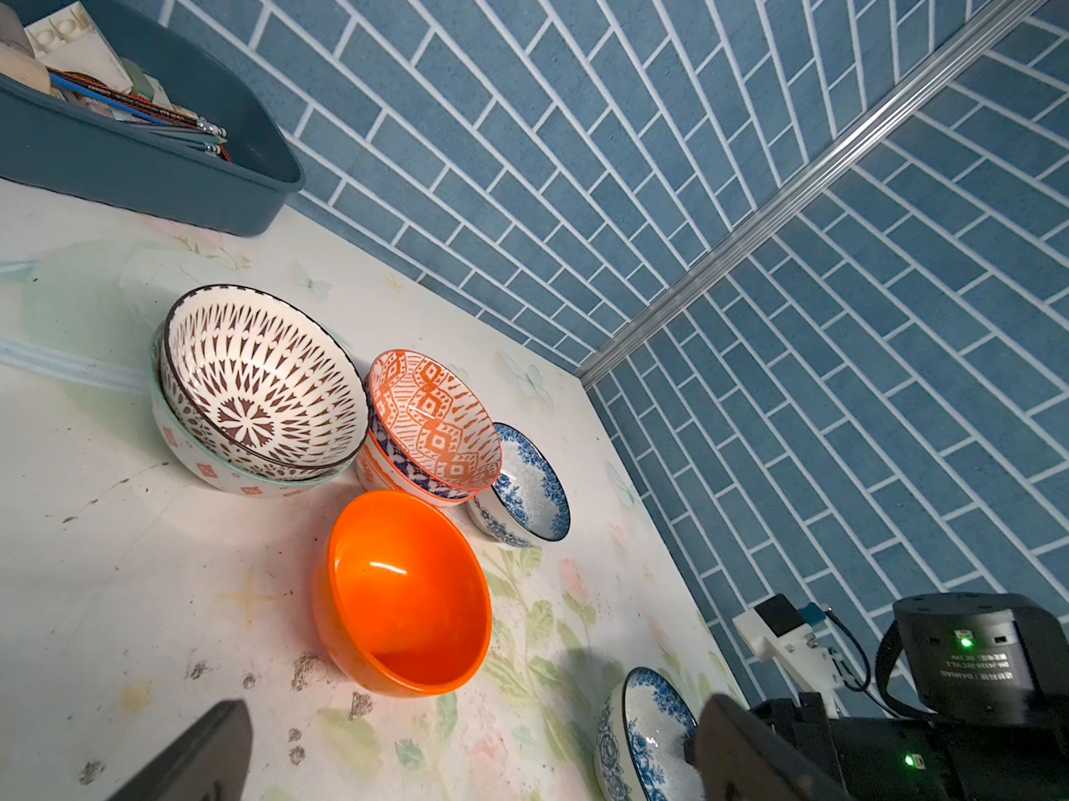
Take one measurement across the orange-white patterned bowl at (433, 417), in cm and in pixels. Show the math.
Physical span ≈ 12.1 cm
Edges: (371, 367), (499, 475)
Apparent span = √((499 − 371)² + (475 − 367)²) = 167 px
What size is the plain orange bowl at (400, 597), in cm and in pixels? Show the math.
Physical span ≈ 10.9 cm
Edges: (401, 492), (401, 695)
Apparent span = 695 − 492 = 203 px
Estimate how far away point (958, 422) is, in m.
0.575
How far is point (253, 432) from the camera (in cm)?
28.1
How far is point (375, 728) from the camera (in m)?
0.259
